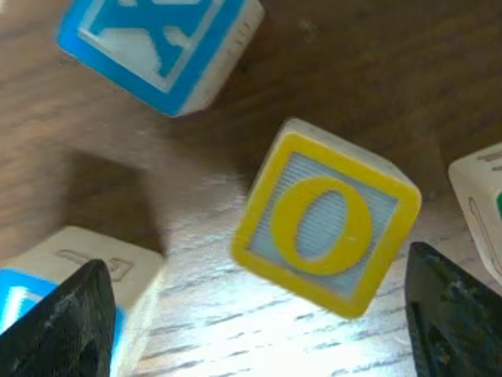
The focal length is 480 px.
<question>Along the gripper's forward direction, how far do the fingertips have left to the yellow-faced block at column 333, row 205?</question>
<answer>0.7 cm.</answer>
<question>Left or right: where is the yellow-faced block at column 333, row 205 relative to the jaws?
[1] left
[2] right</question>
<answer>2</answer>
